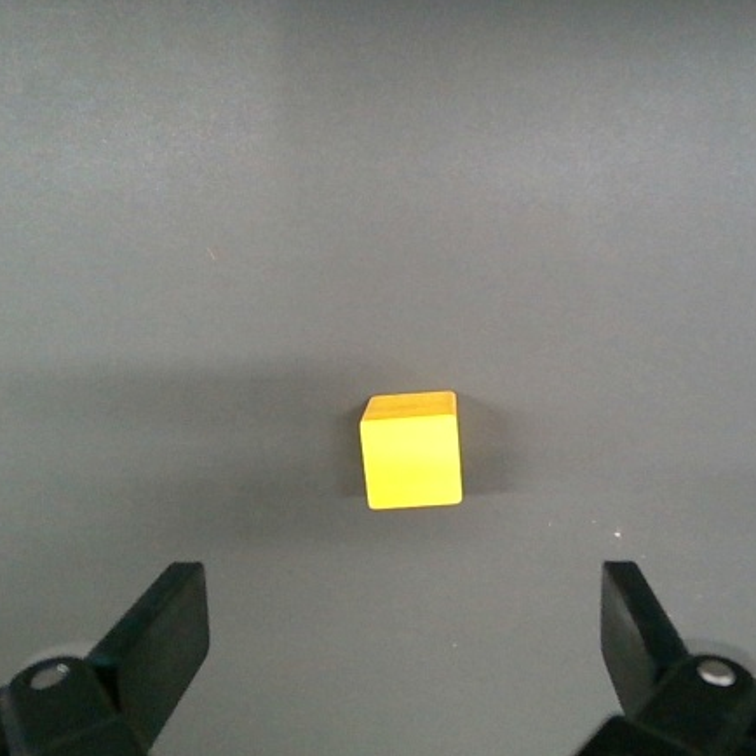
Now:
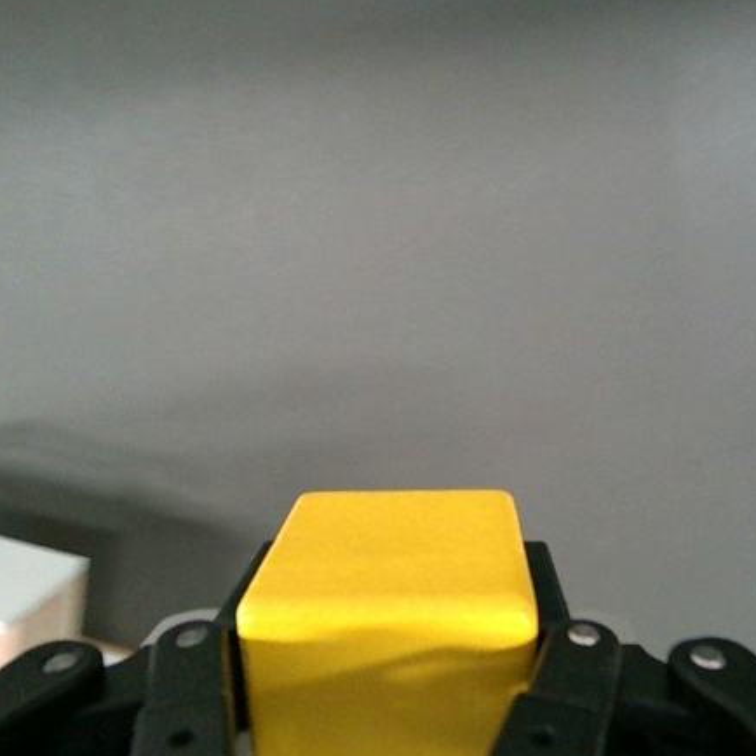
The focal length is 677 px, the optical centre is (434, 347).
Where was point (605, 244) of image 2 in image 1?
[190, 271]
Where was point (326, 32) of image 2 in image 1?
out of view
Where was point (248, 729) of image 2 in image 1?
on the gripper
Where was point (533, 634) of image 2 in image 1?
on the gripper
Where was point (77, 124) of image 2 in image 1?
out of view
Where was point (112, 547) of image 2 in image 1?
out of view
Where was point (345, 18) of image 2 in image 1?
out of view
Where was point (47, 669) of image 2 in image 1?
on the gripper
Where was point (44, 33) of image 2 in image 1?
out of view
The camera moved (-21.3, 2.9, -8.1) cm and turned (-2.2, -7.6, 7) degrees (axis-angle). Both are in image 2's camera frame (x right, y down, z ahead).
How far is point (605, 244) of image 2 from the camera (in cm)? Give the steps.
In image 1: (190, 271)
Lens distortion: small
Without the rotation = (190, 271) rotated by (2.2, 7.6, -7) degrees = (278, 272)
Disparity in x = 278 − 605 = -327 px
Pixels from centre = 278 − 434 = -156 px
Depth = (focal length × move right − pixels from centre × move ahead) / disparity = (677 × (-21.3) − (-156) × (-8.1)) / (-327) = (-14420.1 − 1263.6) / (-327) = -15683.7 / (-327) = 48.0 cm
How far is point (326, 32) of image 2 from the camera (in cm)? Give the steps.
In image 1: out of view, so can't triangulate
Depth by eye ≈ 46.1 cm
